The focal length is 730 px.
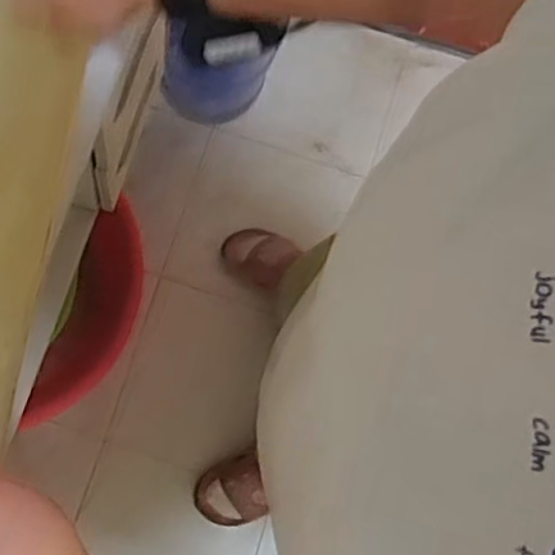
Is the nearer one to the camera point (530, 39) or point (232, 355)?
point (530, 39)

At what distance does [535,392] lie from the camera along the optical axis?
8.37 inches

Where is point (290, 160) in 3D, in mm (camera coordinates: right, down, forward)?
(18, -224, 1429)

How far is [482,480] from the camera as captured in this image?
0.219 metres

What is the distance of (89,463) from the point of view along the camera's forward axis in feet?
4.014

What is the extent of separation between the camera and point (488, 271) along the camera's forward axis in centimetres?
22.7

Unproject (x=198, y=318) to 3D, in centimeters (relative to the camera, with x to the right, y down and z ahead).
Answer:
(-14.9, 7.5, 133.6)

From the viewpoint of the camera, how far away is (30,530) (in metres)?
0.406

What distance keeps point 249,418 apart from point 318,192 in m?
0.447

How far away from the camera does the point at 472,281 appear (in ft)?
0.758

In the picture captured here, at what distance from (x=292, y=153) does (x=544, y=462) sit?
4.122ft

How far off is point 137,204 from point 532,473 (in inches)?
44.61

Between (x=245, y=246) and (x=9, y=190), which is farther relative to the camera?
(x=245, y=246)

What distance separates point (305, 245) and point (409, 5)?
0.973m

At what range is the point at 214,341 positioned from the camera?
52.99 inches

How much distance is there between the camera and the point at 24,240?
0.555 meters

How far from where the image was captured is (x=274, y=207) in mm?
1390

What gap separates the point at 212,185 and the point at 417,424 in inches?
45.39

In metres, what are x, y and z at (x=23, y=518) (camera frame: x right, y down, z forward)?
(-0.148, 0.140, 0.408)

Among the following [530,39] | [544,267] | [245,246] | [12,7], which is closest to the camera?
[544,267]

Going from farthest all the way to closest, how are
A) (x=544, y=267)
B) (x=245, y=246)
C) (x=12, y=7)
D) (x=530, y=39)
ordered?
(x=245, y=246)
(x=12, y=7)
(x=530, y=39)
(x=544, y=267)

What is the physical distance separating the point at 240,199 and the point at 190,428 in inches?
16.96
